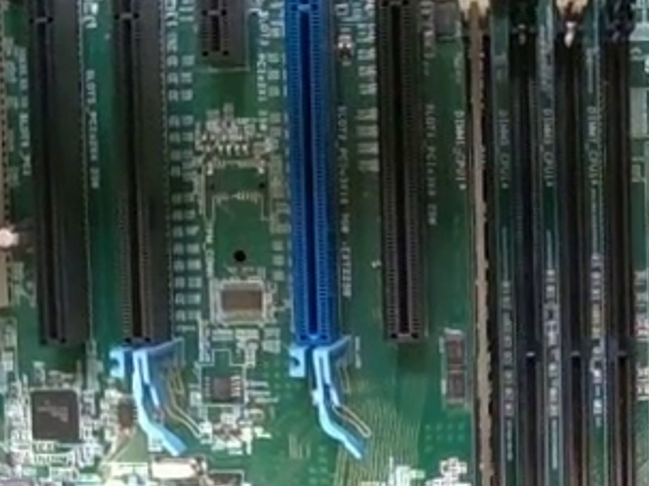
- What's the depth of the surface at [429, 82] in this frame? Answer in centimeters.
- Somewhere near 19 cm.
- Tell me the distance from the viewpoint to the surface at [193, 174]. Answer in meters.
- Roughly 0.21 m from the viewpoint.
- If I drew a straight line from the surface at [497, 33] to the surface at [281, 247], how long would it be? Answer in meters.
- I'd say 0.07 m.
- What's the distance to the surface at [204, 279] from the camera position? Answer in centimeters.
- Approximately 21 cm.
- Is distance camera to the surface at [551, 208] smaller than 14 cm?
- No.
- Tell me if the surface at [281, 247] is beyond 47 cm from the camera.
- No.
